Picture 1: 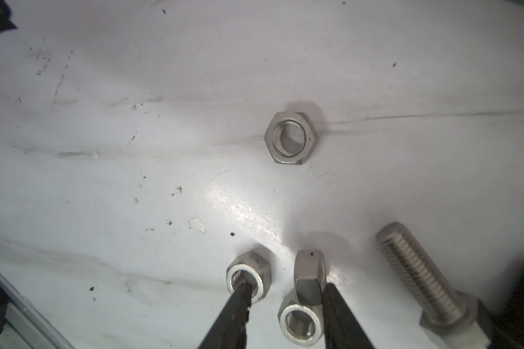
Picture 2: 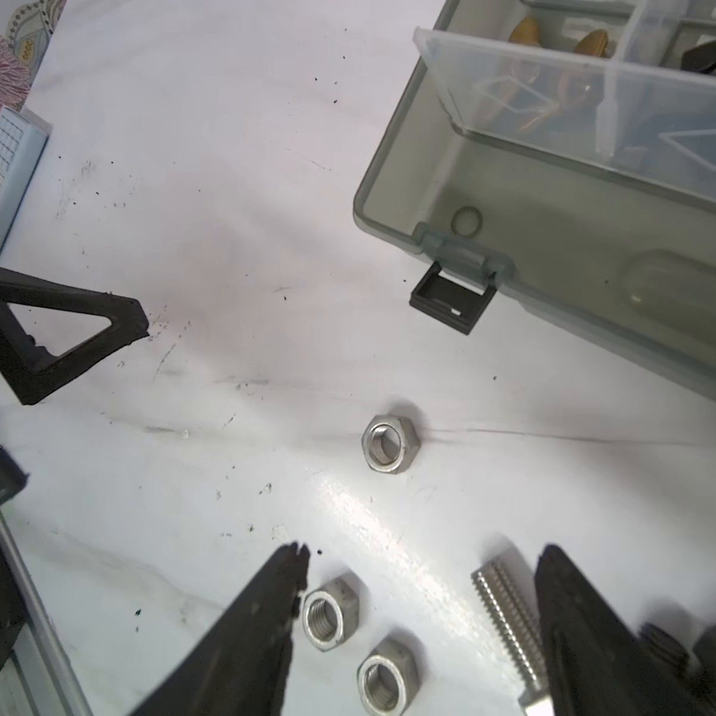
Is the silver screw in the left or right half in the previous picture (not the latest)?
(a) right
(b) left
a
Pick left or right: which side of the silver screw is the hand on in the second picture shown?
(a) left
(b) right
a
